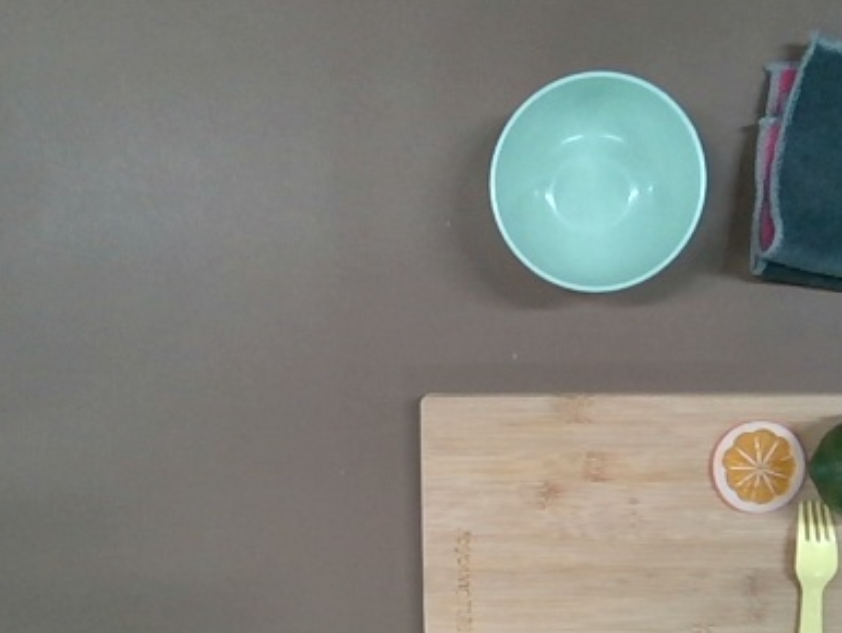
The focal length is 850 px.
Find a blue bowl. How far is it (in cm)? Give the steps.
Position in the image: (596, 175)
Edge pixels: (598, 73), (598, 291)
Size in pixels = 291 - 73 = 218 px
True size ≈ 12.1 cm
Distance from the camera = focal length × true size / size in pixels = 850 × 12.1 / 218 = 47.2 cm
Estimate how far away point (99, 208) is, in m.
0.548
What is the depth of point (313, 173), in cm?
53.6
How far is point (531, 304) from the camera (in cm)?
53.9
